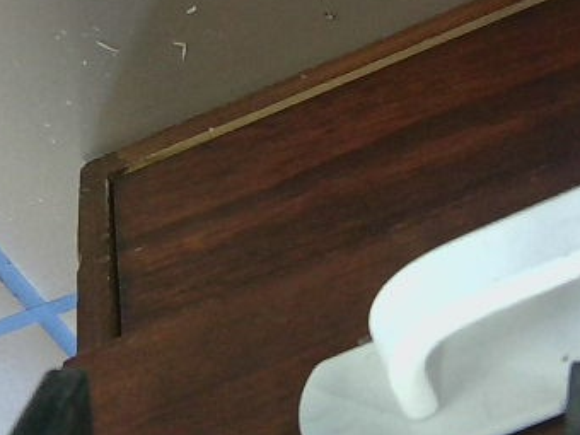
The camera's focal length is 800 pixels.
[INFO] sensor-to-spot at (567, 121) distance (inches): 9.6
[INFO] the spot at (116, 123) or the spot at (432, 190) farther away: spot at (116, 123)
[INFO] the spot at (285, 106) camera depth (inches): 11.6
[INFO] the spot at (546, 306) distance to camera (inches): 8.7
[INFO] the spot at (86, 63) camera range (inches): 11.2
[INFO] measured distance the spot at (116, 123) to the spot at (86, 63) (inches): 1.1
[INFO] the spot at (258, 277) depth estimate (inches): 9.7
